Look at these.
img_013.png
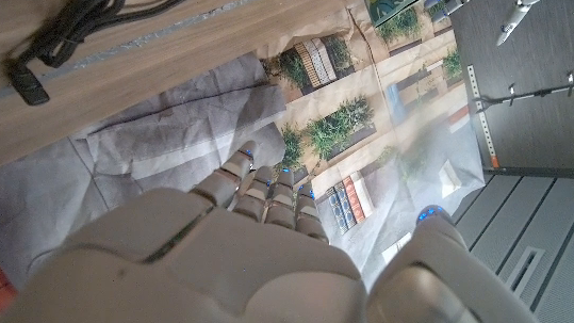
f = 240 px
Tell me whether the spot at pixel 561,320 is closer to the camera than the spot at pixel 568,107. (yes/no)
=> yes
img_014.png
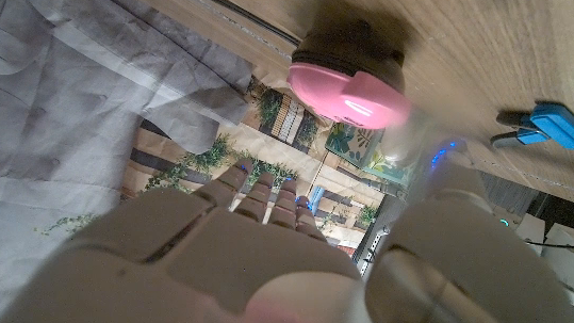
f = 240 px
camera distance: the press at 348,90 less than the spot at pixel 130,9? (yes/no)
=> yes
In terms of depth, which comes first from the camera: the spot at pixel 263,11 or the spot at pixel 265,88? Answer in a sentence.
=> Between the spot at pixel 263,11 and the spot at pixel 265,88, the one closer to the camera is the spot at pixel 263,11.
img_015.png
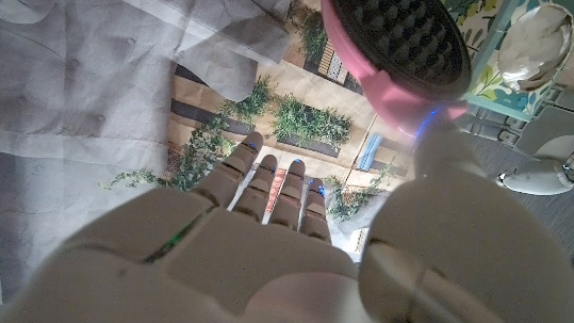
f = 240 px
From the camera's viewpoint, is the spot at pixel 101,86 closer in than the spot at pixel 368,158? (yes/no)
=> yes
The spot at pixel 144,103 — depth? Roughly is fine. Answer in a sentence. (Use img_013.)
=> In camera coordinates, the spot at pixel 144,103 has a depth of 540 mm.
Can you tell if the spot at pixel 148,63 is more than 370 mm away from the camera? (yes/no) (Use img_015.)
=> yes
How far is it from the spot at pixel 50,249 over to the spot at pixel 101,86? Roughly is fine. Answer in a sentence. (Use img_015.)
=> Measured point to point, the spot at pixel 50,249 and the spot at pixel 101,86 are 383 mm apart.
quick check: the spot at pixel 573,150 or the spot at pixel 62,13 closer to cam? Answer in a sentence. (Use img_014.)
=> Of the spot at pixel 573,150 and the spot at pixel 62,13, the shallower in depth is the spot at pixel 573,150.
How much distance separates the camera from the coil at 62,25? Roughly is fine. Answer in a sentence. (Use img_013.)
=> From the lens, the coil at 62,25 is about 198 mm away.
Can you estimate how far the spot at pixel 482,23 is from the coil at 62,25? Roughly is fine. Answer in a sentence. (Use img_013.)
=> The vector from the coil at 62,25 to the spot at pixel 482,23 has a length of 2305 mm.
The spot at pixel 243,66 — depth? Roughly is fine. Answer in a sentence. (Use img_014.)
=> In camera coordinates, the spot at pixel 243,66 has a depth of 657 mm.
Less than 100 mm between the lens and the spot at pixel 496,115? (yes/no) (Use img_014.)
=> no
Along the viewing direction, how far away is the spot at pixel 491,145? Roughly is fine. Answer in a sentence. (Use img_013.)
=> The spot at pixel 491,145 is at a depth of 1979 mm.
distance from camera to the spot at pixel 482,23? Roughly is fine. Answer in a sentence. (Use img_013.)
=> The spot at pixel 482,23 lies at roughly 1648 mm from the camera.
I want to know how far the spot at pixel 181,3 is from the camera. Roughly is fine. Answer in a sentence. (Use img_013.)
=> From where the picture was taken, the spot at pixel 181,3 is about 276 mm away.
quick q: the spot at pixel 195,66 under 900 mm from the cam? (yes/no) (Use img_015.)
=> yes
